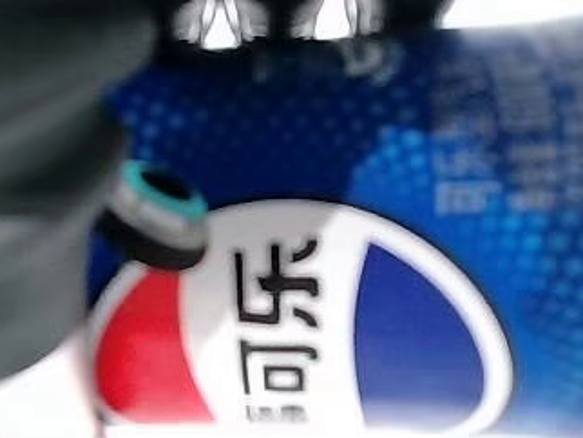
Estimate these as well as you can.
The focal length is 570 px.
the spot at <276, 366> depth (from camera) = 7.6cm
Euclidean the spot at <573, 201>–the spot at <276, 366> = 3.9cm
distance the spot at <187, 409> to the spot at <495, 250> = 4.7cm
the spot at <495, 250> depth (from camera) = 7.1cm
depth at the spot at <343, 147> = 7.3cm
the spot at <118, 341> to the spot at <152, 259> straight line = 1.5cm
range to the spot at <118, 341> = 7.5cm
